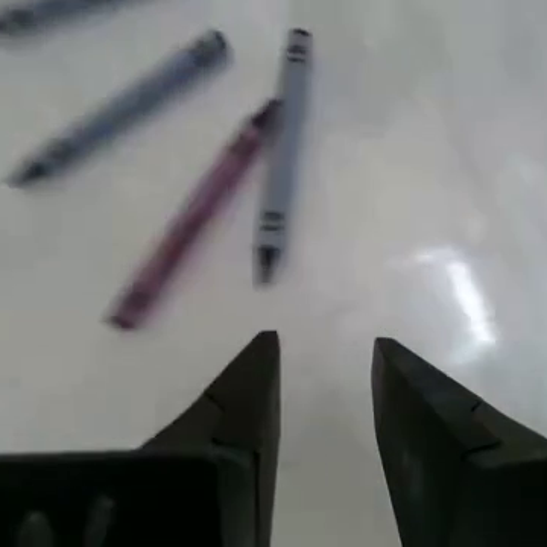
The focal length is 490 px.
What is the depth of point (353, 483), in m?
0.137
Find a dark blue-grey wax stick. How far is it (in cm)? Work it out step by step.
Position in the image: (190, 63)
Edge pixels: (16, 184), (224, 40)
Size in the image = √((224 − 16)² + (184 − 40)²) = 253 px
Actual size ≈ 9.4 cm
Distance = focal length × actual size ÷ size in the image = 490 × 9.4 ÷ 253 = 18.2 cm
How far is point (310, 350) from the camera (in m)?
0.149
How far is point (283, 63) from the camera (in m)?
0.178
